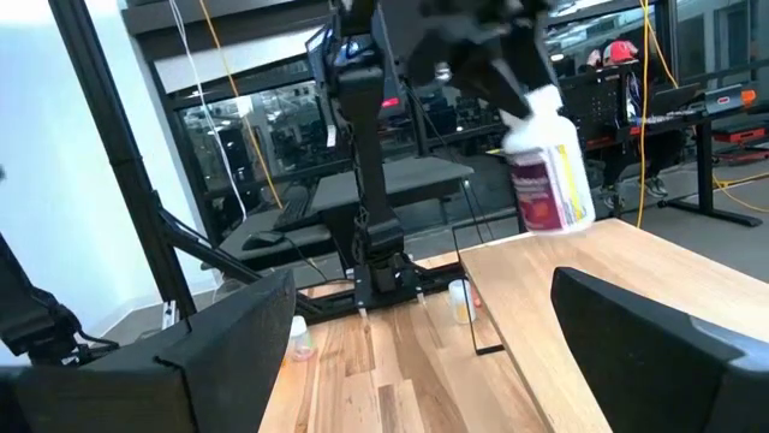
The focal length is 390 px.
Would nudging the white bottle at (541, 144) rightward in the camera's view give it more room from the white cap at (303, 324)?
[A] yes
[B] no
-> [A] yes
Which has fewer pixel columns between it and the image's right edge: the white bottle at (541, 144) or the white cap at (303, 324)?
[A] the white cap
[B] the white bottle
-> [B] the white bottle
